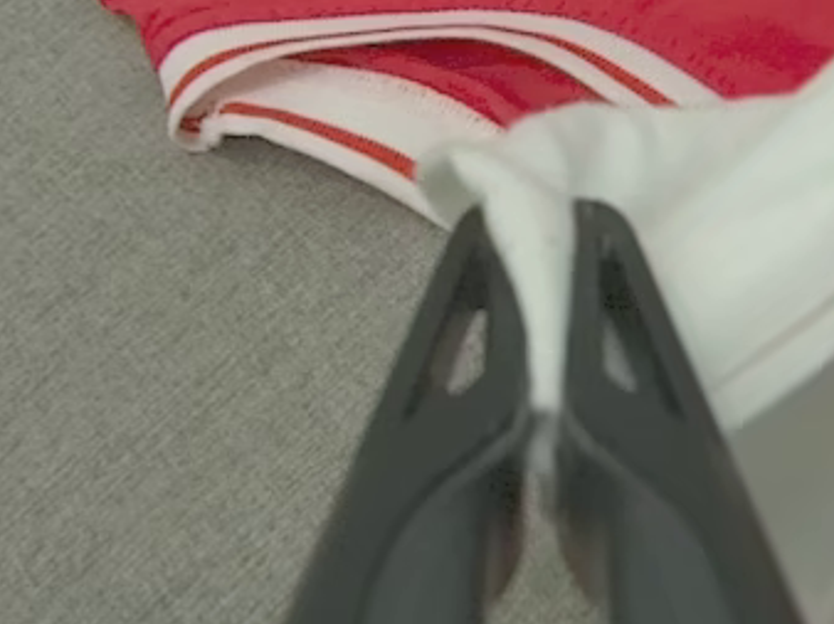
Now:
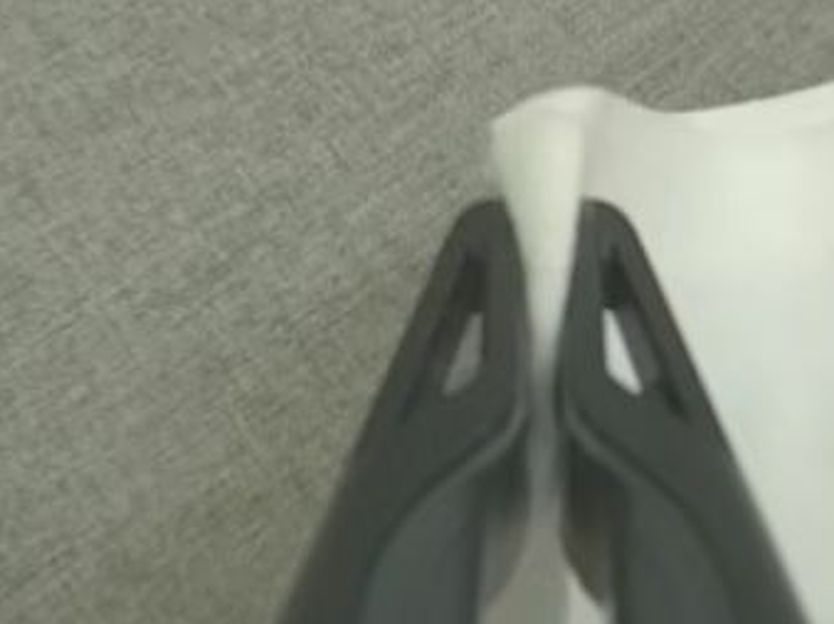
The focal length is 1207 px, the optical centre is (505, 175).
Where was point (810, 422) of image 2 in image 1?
out of view
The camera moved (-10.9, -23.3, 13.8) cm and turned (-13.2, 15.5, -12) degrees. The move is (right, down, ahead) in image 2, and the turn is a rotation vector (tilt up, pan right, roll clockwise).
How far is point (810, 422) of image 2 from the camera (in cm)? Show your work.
Same point in image 1: out of view, so can't triangulate
Depth by eye ≈ 12.6 cm
